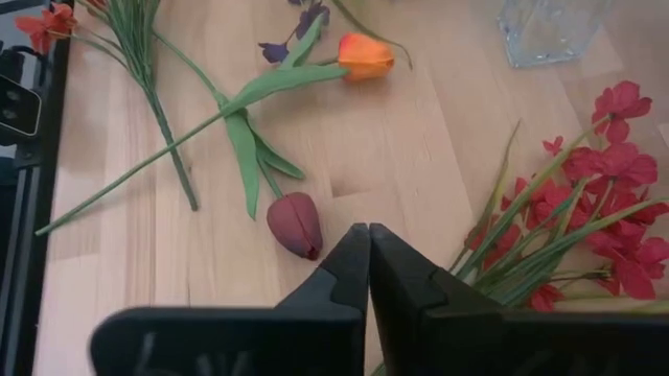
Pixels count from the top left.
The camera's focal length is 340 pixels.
Sweeping sideways from the photo's centre, which direction gets you to the edge without ever passing the red-flowered spray, left or right?
A. left B. right
A. left
If you had to point to where the red-flowered spray is, would you point left or right of centre?
A. right B. left
A. right
